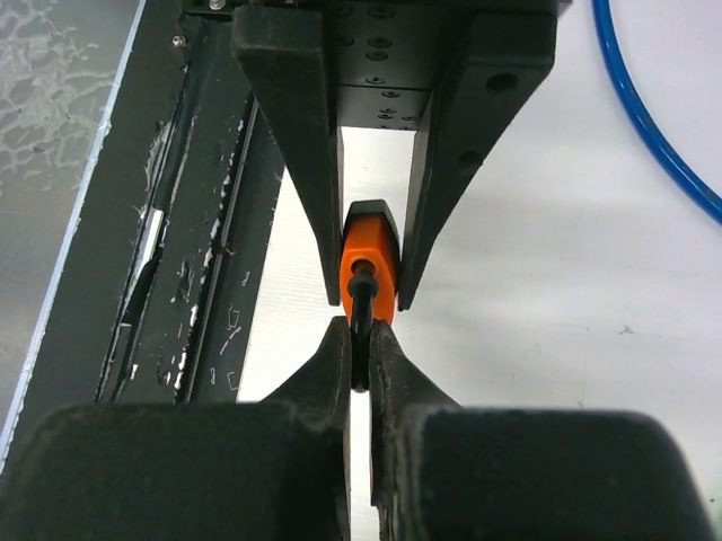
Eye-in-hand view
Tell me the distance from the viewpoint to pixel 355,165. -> About 352 millimetres.
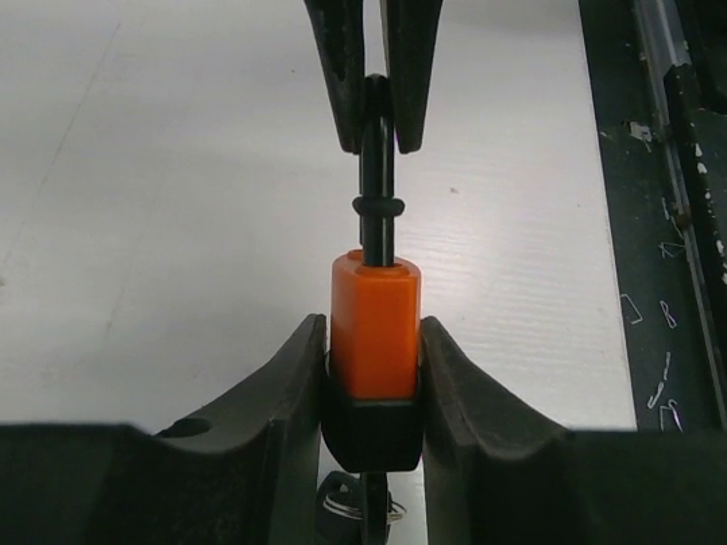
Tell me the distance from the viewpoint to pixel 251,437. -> About 68 millimetres.
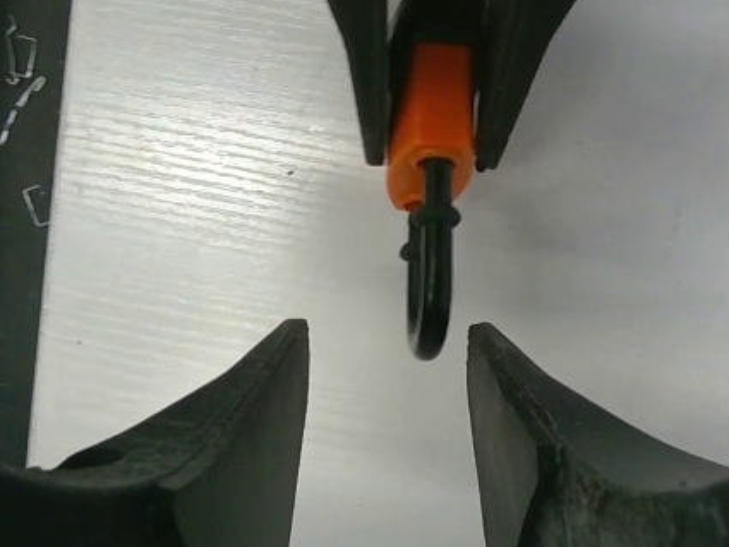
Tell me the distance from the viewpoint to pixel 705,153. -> About 200 millimetres.
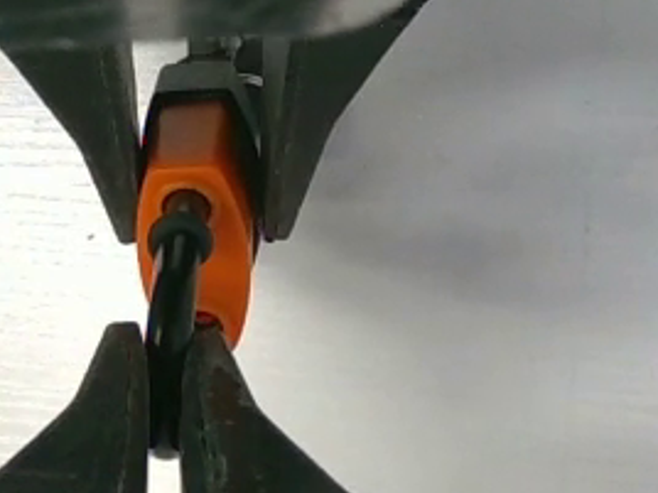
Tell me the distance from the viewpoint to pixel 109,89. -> About 141 millimetres.
